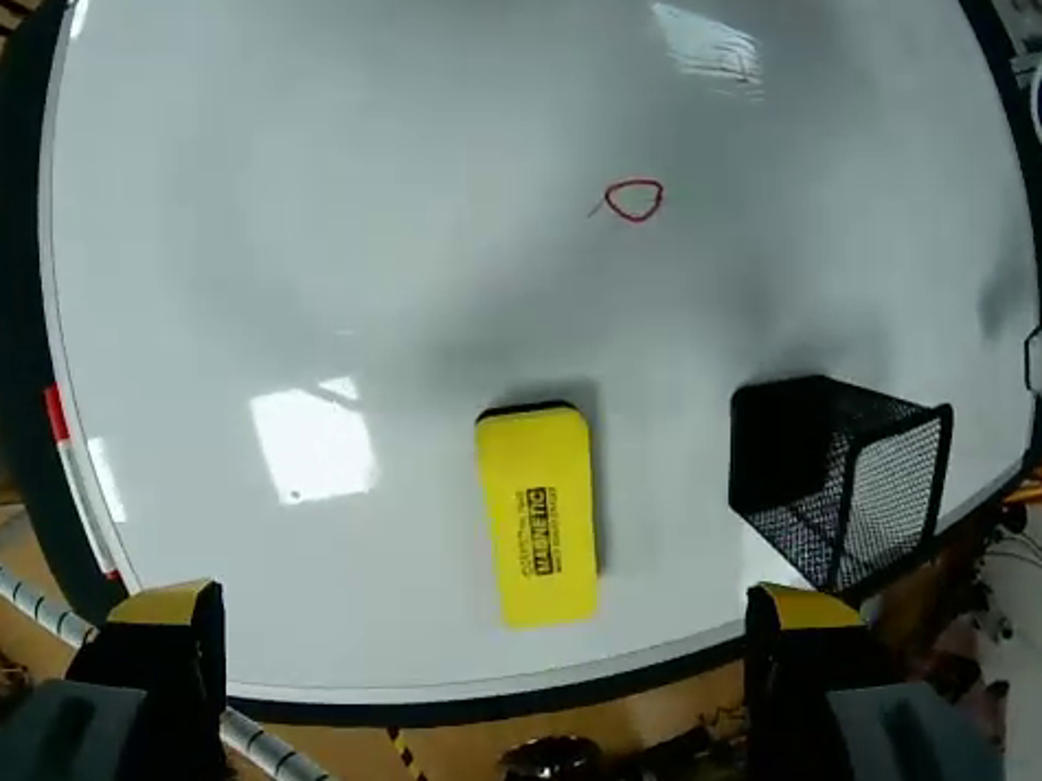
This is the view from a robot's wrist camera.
Prompt: Teleop here, how wide is the yellow eraser at (x=534, y=448) so I can set the jaws?
Response: 4.7 centimetres

Prompt: Where along the depth axis is the yellow eraser at (x=534, y=448), counting from the camera?
Response: 19.5 centimetres

